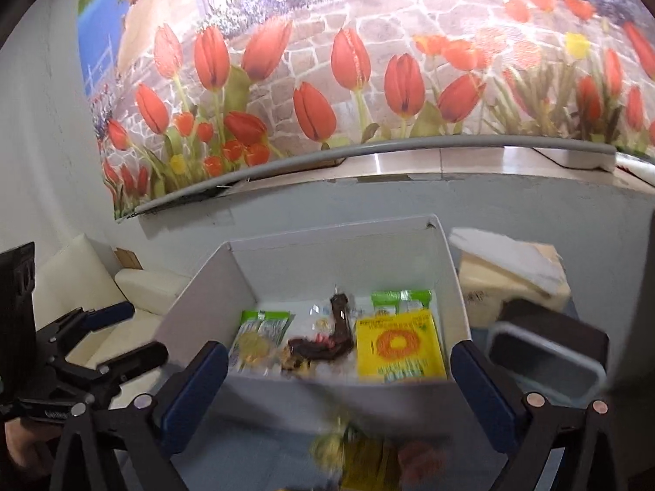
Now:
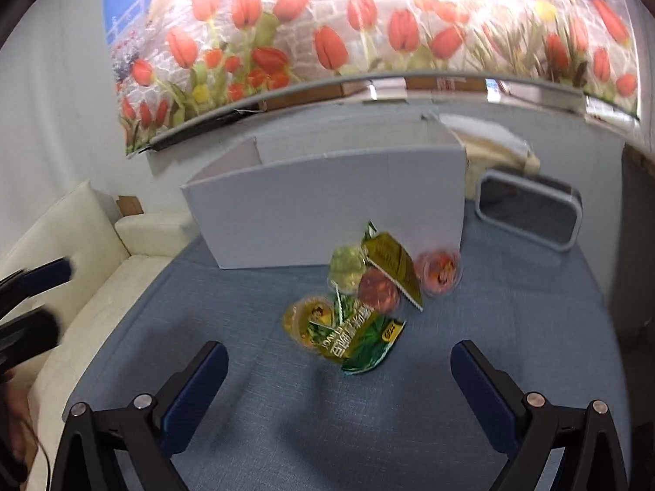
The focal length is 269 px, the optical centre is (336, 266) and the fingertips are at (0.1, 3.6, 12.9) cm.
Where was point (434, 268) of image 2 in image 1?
[416, 472]
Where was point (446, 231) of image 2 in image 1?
[439, 423]
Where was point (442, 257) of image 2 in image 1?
[426, 463]
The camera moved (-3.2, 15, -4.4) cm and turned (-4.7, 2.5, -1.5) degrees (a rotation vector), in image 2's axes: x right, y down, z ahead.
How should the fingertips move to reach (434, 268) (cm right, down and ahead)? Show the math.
Same point in image 1: (416, 472)
Lens distortion: too large to triangulate
Depth by eye ≈ 21.9 cm
Right of the camera ≈ 8.4 cm
Down from the camera ≈ 0.2 cm
Offset = (right, down, depth) - fingertips = (8.4, 0.2, 21.9) - (0.1, 3.6, 12.9) = (8.3, -3.4, 9.0) cm
Between the fingers? no
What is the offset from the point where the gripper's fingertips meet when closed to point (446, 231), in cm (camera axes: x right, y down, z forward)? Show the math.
Same point in image 1: (439, 423)
Lens distortion: too large to triangulate
Depth by eye ≈ 24.0 cm
Right of the camera ≈ 10.5 cm
Down from the camera ≈ -3.3 cm
Offset = (right, down, depth) - fingertips = (10.5, -3.3, 24.0) - (0.1, 3.6, 12.9) = (10.4, -6.9, 11.1) cm
Between the fingers? no
